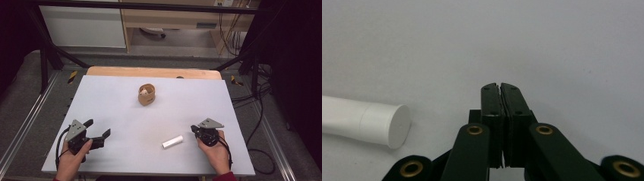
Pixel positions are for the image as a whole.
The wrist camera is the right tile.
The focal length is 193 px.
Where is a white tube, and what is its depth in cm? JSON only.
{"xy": [351, 120], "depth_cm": 10.9}
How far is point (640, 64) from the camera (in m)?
0.167
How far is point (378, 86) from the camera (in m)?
0.146
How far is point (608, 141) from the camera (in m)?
0.128
